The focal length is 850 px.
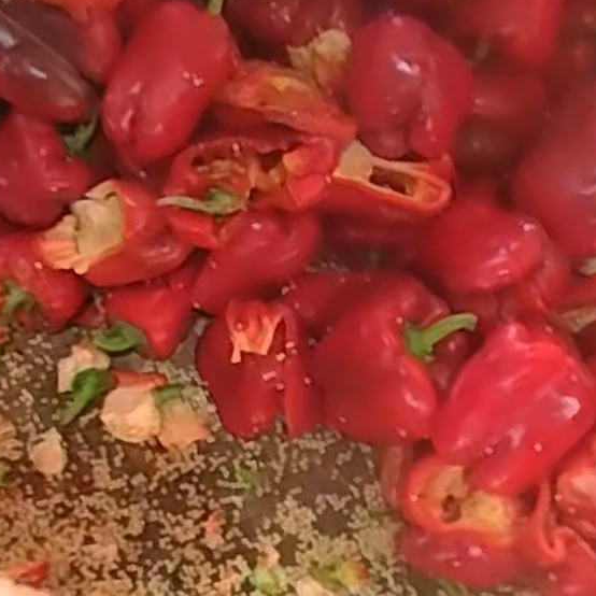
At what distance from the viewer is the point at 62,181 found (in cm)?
62.8

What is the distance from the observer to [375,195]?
24.88 inches

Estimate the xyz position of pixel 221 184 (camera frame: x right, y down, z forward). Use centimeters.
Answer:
(-5.3, -7.8, 58.7)

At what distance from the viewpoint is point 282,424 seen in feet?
2.19

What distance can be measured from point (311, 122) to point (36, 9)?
200mm

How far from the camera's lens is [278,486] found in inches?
25.98

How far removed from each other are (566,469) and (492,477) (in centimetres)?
5.4

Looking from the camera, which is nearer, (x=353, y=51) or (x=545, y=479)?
(x=545, y=479)

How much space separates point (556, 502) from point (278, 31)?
421mm

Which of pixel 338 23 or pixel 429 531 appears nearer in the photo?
pixel 429 531

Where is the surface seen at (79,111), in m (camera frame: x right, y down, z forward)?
(-0.158, -0.135, 0.618)

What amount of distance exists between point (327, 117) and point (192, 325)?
211 millimetres

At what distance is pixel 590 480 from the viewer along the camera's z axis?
594 mm

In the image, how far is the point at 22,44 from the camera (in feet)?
1.90

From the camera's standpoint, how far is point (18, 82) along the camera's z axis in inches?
23.57

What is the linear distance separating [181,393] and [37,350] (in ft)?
0.42

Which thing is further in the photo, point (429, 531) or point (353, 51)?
point (353, 51)

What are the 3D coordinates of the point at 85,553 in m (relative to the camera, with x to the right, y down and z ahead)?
(-0.159, 0.191, 0.628)

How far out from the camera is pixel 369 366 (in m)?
0.59

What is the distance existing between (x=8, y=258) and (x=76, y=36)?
176 mm

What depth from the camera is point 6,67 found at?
588mm
